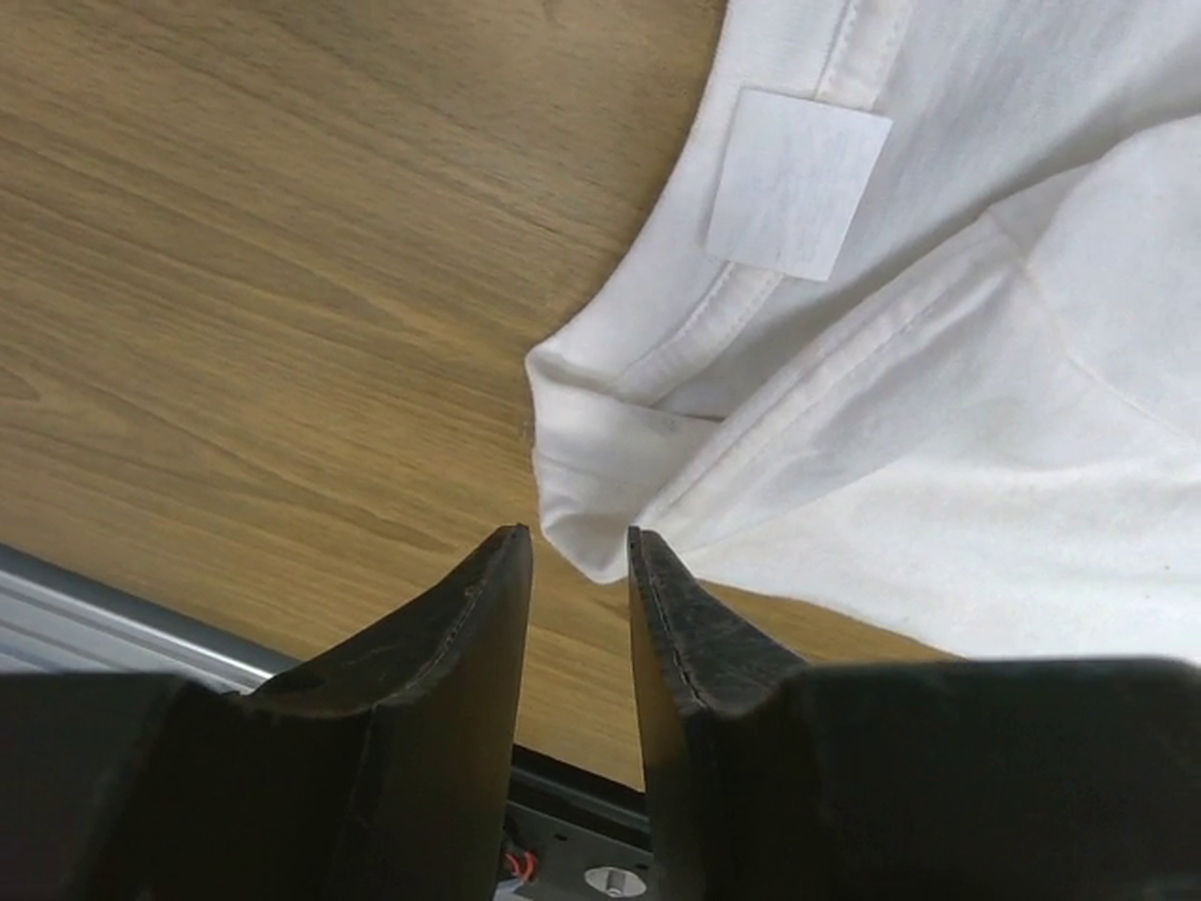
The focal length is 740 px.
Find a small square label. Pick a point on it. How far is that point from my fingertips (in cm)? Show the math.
Where the fingertips would meet: pixel (576, 541), depth ≈ 14.9 cm
Small square label: pixel (802, 158), depth ≈ 13.5 cm
Ahead = object depth - fingertip depth = 13.5 - 14.9 = -1.4 cm
Right of the fingertips ≈ 4.2 cm
Down from the fingertips ≈ -7.2 cm
Total distance = √(ahead² + right² + down²) = √((-1.4)² + 4.2² + (-7.2)²) = 8.5 cm
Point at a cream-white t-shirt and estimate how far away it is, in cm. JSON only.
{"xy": [935, 442], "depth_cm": 16.1}
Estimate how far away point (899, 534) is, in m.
0.180
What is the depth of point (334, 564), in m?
0.246
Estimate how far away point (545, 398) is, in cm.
17.6
